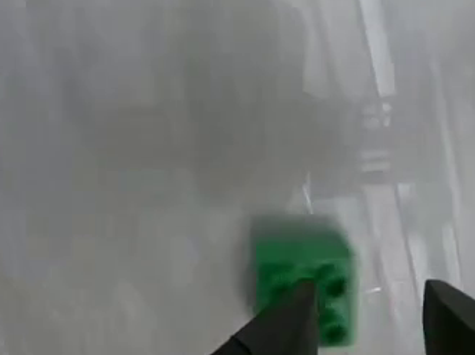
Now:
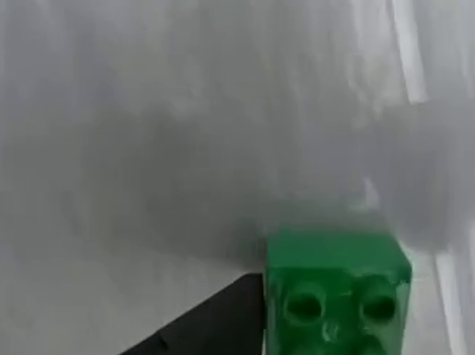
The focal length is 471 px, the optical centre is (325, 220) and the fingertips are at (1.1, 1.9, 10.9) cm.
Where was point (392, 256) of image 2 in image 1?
[342, 249]
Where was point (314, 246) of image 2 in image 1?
[285, 241]
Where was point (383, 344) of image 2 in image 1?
[340, 308]
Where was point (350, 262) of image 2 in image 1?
[311, 255]
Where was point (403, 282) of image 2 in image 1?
[352, 266]
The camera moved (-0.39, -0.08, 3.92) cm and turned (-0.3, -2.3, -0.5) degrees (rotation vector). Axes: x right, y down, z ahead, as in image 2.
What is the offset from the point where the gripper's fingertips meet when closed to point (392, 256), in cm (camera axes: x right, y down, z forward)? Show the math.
Same point in image 1: (342, 249)
Lens distortion: small
Without the rotation = (342, 249) rotated by (0.3, 2.3, 0.5) degrees = (361, 247)
Disparity in x = 361 - 392 = -31 px
Pixels from centre = 361 - 325 = 36 px
Depth = (focal length * move right - pixels from centre * move ahead) / disparity = (471 * (-0.39) - 36 * 3.92) / (-31) = (-183.69 - 141.12) / (-31) = -324.81 / (-31) = 10.5 cm
Right of the camera = (x - centre x) * depth / focal length = (392 - 325) * 10.5 / 471 = 1.5 cm
Down from the camera = (y - centre y) * depth / focal length = (256 - 220) * 10.5 / 471 = 0.8 cm
From the fingertips = (right, down, depth) - fingertips = (1.5, 0.8, 10.5) - (1.1, 1.9, 10.9) = (0.4, -1.1, -0.4) cm
Would the fingertips close on that exact spot? maybe
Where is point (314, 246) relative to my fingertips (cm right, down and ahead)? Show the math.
Same point in image 1: (285, 241)
Lens distortion: small, but the parallax is too slight for a reliable depth
Depth ~ 11.0 cm
Right of the camera = (x - centre x) * depth / focal length = (314 - 325) * 11.0 / 471 = -0.3 cm
Down from the camera = (y - centre y) * depth / focal length = (246 - 220) * 11.0 / 471 = 0.6 cm
From the fingertips = (right, down, depth) - fingertips = (-0.3, 0.6, 11.0) - (1.1, 1.9, 10.9) = (-1.4, -1.3, 0.1) cm
Would the fingertips close on that exact spot? maybe
